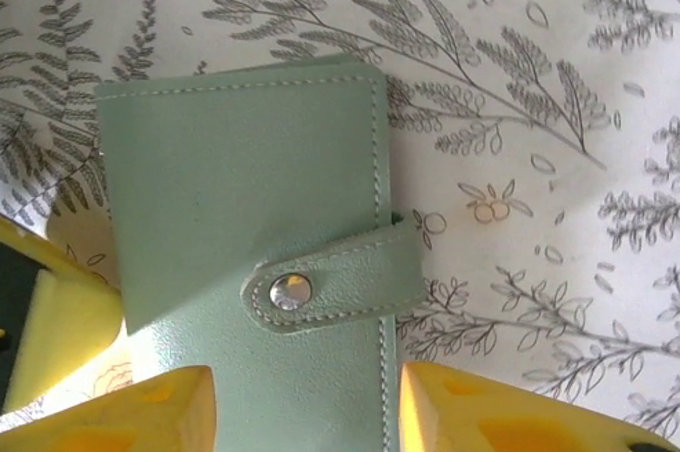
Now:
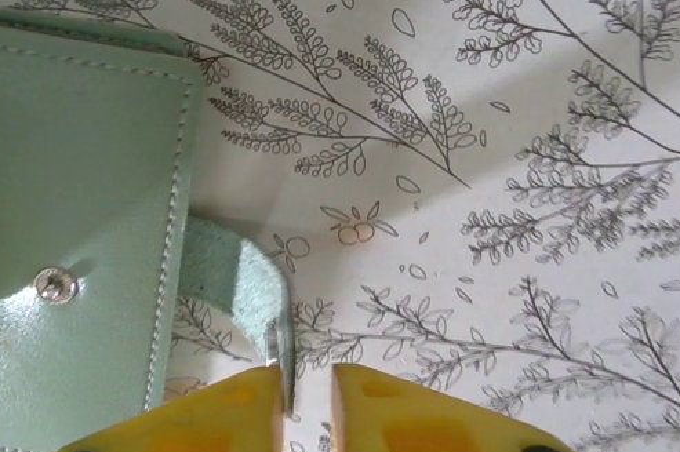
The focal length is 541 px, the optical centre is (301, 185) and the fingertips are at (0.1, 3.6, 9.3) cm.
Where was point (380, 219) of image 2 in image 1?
[515, 198]
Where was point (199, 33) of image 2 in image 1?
[358, 27]
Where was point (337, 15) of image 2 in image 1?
[477, 10]
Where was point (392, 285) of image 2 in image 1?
[527, 268]
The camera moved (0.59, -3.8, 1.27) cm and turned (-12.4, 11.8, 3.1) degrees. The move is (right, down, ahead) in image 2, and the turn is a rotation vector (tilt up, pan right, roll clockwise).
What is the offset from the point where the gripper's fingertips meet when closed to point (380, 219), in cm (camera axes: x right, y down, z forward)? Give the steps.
Same point in image 1: (515, 198)
Lens distortion: small
With the camera's turn undone = (515, 198) rotated by (12.4, -11.8, -3.1) degrees = (394, 74)
Shift in y = 74 − 219 = -145 px
Pixels from centre = 74 − 185 = -111 px
Depth = (focal length × move down − pixels from centre × move ahead) / shift = (541 × (-3.8) − (-111) × 1.27) / (-145) = (-2055.8 − (-140.97)) / (-145) = -1914.83 / (-145) = 13.2 cm
Right of the camera = (x − centre x) × depth / focal length = (380 − 301) × 13.2 / 541 = 1.9 cm
Down from the camera = (y − centre y) × depth / focal length = (219 − 185) × 13.2 / 541 = 0.8 cm
Offset = (right, down, depth) − fingertips = (1.9, 0.8, 13.2) − (0.1, 3.6, 9.3) = (1.8, -2.8, 3.9) cm
If I closed now, would that point be between the fingertips? no
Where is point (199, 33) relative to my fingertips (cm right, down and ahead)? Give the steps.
Same point in image 1: (358, 27)
Lens distortion: small
With the camera's turn undone = (358, 27) rotated by (12.4, -11.8, -3.1) degrees = (233, -112)
Shift in y = -112 − 33 = -145 px
Pixels from centre = -112 − 185 = -297 px
Depth = (focal length × move down − pixels from centre × move ahead) / shift = (541 × (-3.8) − (-297) × 1.27) / (-145) = (-2055.8 − (-377.19)) / (-145) = -1678.61 / (-145) = 11.6 cm
Right of the camera = (x − centre x) × depth / focal length = (199 − 301) × 11.6 / 541 = -2.2 cm
Down from the camera = (y − centre y) × depth / focal length = (33 − 185) × 11.6 / 541 = -3.3 cm
Offset = (right, down, depth) − fingertips = (-2.2, -3.3, 11.6) − (0.1, 3.6, 9.3) = (-2.3, -6.9, 2.3) cm
If I closed now, would that point be between the fingertips? no
